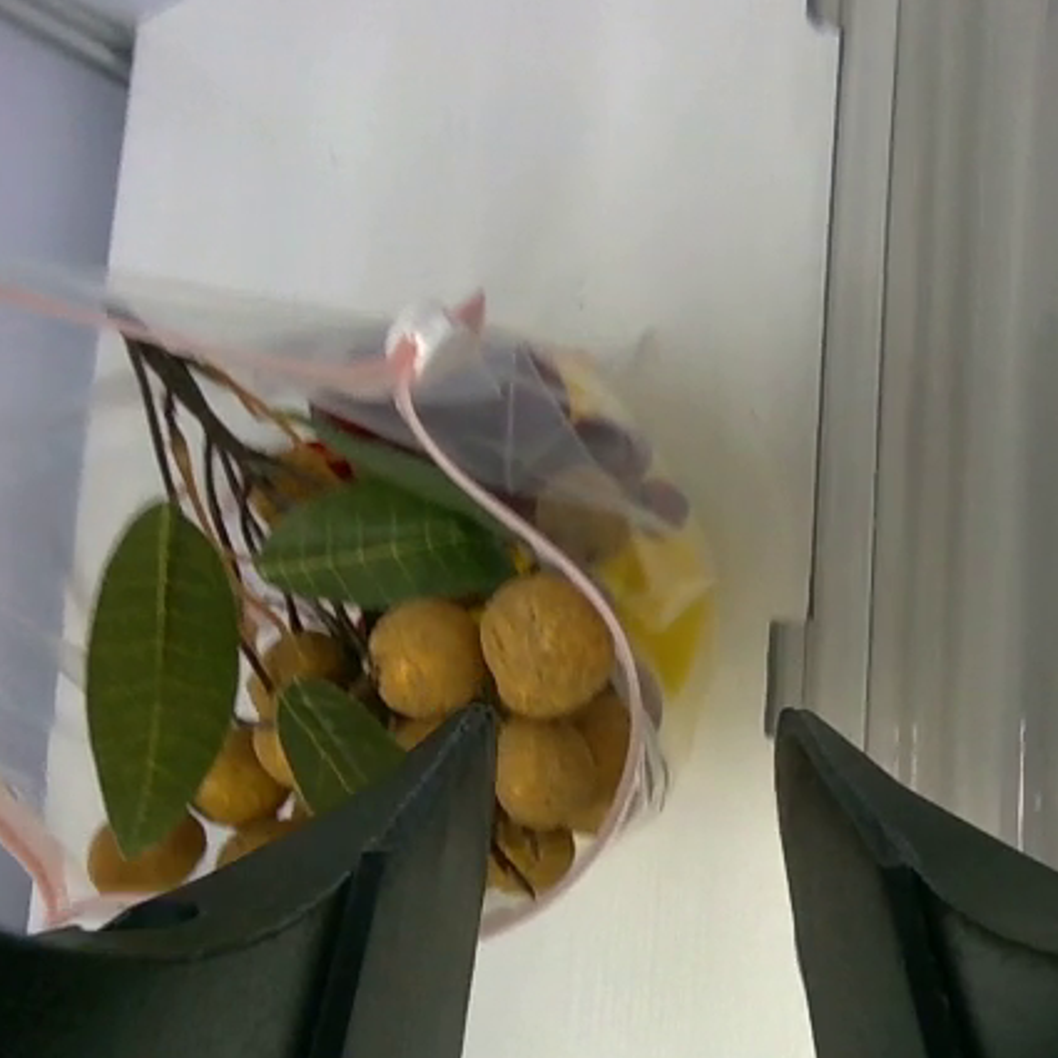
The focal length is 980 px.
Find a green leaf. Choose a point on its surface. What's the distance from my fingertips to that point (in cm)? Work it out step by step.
Where the fingertips would meet: at (633, 730), depth ~ 14.9 cm
Green leaf: at (163, 648), depth ~ 18.5 cm
Forward = object depth - fingertip depth = 18.5 - 14.9 = 3.6 cm
Right of the fingertips ~ -9.0 cm
Down from the fingertips ~ -1.1 cm
Total distance = sqrt(forward**2 + right**2 + down**2) = sqrt(3.6**2 + (-9.0)**2 + (-1.1)**2) = 9.8 cm
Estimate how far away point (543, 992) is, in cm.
41.9
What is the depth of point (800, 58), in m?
0.402
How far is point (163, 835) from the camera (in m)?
0.183
